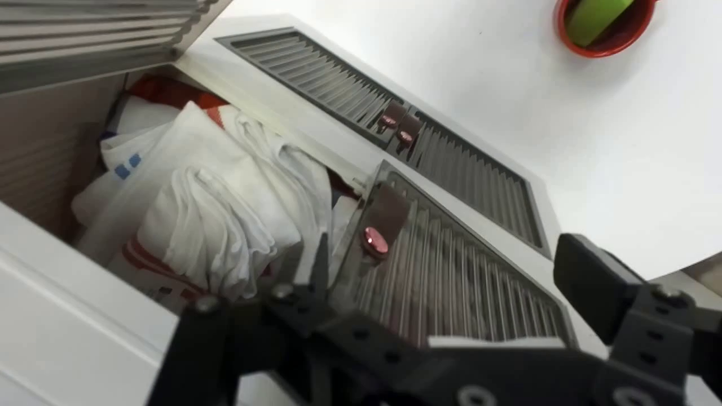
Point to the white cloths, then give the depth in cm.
209,208, 31.2 cm
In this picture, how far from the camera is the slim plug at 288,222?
No slim plug visible
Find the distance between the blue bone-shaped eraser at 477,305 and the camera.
Blue bone-shaped eraser not visible
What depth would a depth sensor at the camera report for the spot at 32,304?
13.5 cm
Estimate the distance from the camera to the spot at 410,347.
8.9 cm
